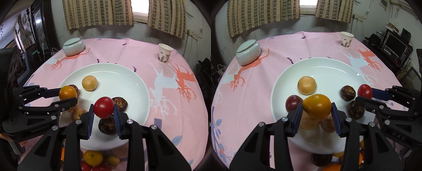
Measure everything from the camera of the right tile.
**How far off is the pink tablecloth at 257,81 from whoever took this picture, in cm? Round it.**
21 cm

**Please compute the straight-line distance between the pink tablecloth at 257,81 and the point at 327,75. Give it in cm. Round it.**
23 cm

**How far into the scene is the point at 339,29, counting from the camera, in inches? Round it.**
36 in

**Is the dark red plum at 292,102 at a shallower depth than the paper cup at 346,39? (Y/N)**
Y

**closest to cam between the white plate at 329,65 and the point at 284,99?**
the point at 284,99

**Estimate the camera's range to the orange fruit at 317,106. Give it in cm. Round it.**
10 cm

